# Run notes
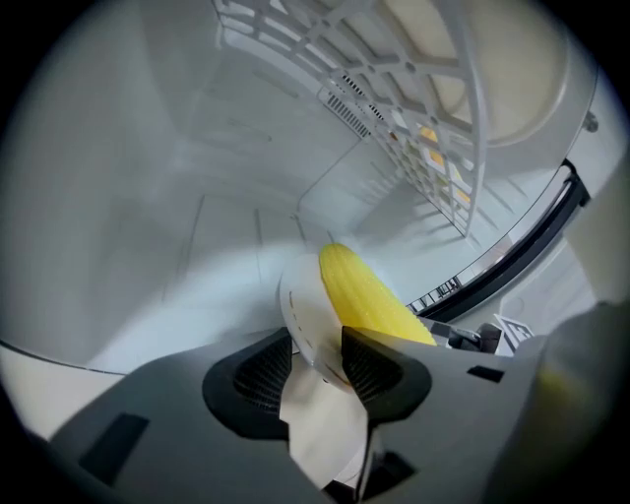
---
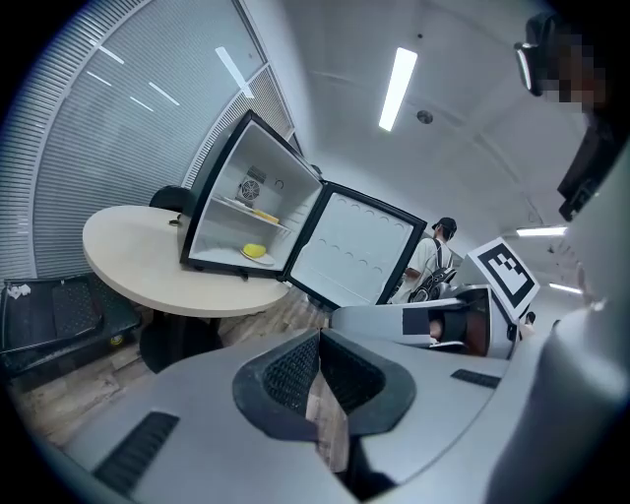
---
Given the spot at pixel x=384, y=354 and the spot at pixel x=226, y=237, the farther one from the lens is the spot at pixel x=226, y=237.
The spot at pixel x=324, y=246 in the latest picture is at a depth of 57.7 cm.
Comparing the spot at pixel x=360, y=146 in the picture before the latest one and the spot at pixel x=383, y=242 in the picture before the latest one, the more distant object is the spot at pixel x=383, y=242 in the picture before the latest one.
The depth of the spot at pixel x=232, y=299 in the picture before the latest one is 9.5 cm.
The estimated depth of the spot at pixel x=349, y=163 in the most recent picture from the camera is 305.5 cm.
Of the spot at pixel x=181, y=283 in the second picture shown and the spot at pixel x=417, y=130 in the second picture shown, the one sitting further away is the spot at pixel x=417, y=130 in the second picture shown.
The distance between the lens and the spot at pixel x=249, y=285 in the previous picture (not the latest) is 11.0 cm.
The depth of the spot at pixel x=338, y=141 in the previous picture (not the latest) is 17.7 cm.
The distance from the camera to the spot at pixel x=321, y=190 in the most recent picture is 59.6 cm.
